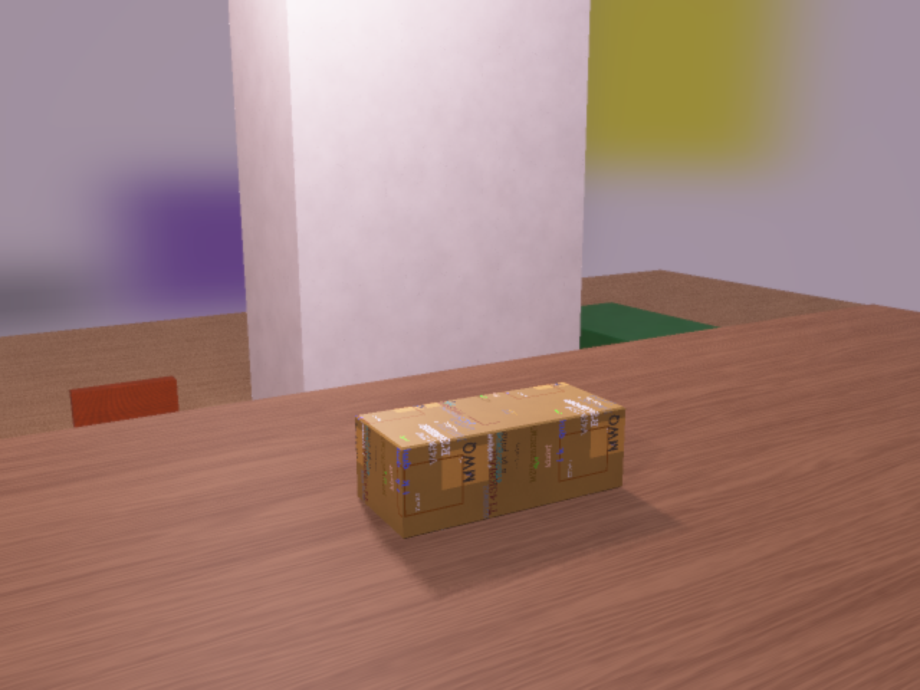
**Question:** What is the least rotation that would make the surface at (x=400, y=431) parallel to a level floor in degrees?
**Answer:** 0

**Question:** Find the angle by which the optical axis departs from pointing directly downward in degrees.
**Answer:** 77

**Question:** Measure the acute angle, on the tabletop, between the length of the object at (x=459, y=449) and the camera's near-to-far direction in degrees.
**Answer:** 61

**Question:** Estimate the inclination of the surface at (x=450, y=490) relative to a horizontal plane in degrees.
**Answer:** 90

